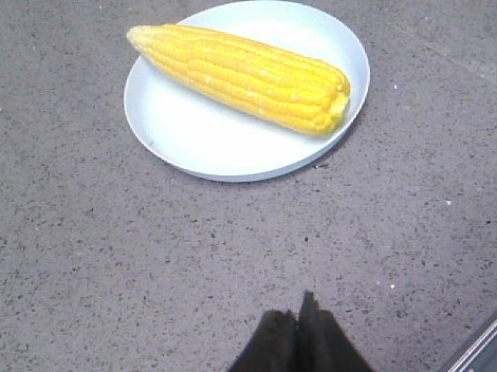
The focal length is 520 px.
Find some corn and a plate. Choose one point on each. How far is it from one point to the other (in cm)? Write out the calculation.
Corn: at (293, 90), depth ≈ 34.4 cm
Plate: at (206, 137), depth ≈ 38.1 cm
Gap across the image ≈ 6.9 cm
Depth gap = 38.1 - 34.4 = 3.7 cm
Straight-line distance = sqrt(gap across the image^2 + depth gap^2) = sqrt(6.9^2 + 3.7^2) = 7.8 cm
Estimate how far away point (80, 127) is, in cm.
40.4
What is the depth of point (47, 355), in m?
0.31
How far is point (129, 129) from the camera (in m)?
0.40
